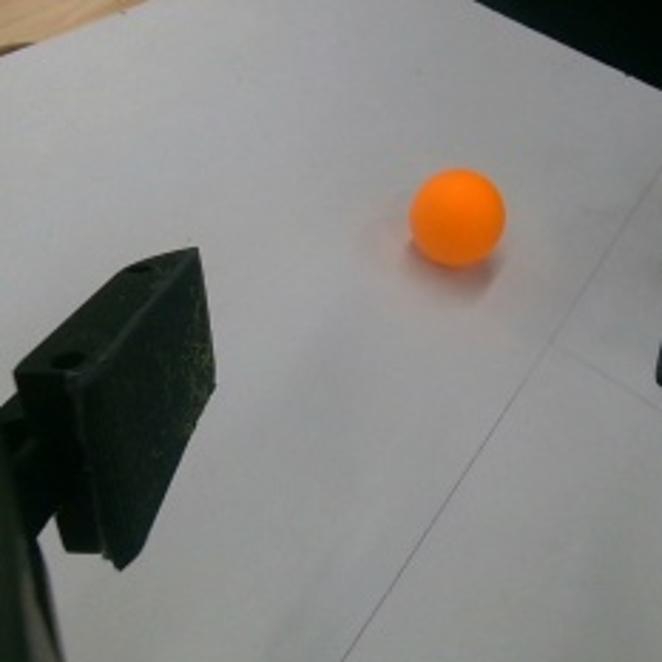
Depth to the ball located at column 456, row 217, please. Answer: I'd say 24.3cm.
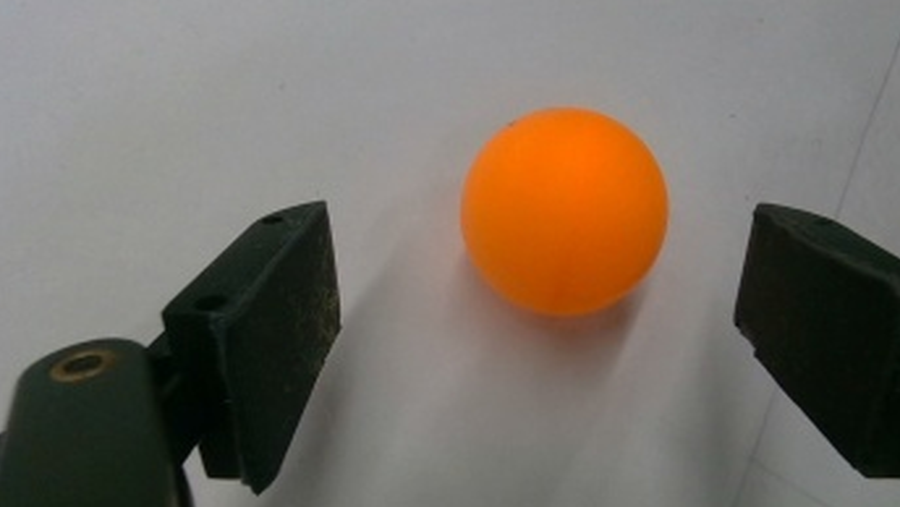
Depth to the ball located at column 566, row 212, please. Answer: I'd say 9.5cm.
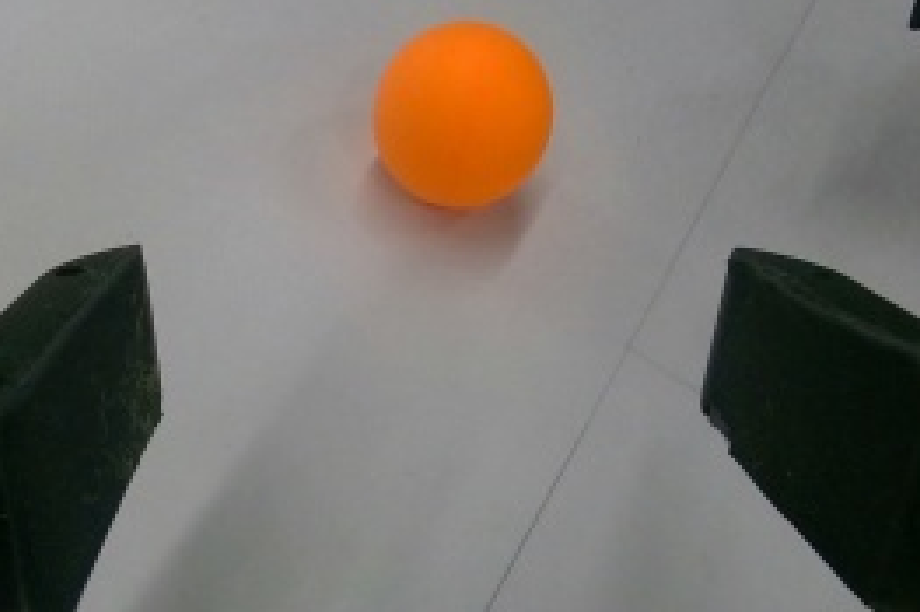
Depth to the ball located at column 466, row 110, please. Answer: I'd say 15.4cm.
